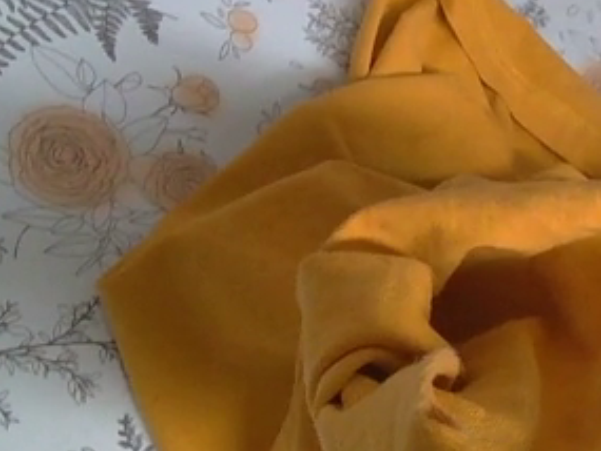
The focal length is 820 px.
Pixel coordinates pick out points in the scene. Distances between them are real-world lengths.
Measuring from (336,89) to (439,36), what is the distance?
7.3 centimetres

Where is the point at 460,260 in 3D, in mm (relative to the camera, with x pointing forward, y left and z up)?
(176, -35, -8)

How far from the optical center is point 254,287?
0.282 metres

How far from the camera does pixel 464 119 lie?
35.2 cm

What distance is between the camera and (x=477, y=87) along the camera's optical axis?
0.376m

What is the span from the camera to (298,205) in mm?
296

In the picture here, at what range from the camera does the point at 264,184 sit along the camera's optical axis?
310 mm

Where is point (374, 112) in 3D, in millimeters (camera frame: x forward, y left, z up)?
(334, -31, 46)

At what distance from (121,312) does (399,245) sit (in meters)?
0.129

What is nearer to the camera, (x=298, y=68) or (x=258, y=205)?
(x=258, y=205)

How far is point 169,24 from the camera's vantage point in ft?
1.099

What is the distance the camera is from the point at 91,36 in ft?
1.044

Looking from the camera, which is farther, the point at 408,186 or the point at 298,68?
the point at 298,68

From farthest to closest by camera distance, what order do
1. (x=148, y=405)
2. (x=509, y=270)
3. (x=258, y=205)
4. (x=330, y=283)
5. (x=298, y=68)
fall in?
(x=298, y=68) → (x=258, y=205) → (x=148, y=405) → (x=509, y=270) → (x=330, y=283)

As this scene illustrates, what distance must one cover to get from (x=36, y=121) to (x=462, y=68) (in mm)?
188

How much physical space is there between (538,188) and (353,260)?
0.046 meters

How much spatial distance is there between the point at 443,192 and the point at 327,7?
21.7cm

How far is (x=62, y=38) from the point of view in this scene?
0.313 meters

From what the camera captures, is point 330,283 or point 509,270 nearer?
point 330,283

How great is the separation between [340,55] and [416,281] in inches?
8.96

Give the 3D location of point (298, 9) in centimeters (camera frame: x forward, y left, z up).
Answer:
(36.7, 0.0, 9.6)

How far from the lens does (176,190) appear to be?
0.309 meters

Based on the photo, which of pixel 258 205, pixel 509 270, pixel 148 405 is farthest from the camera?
pixel 258 205
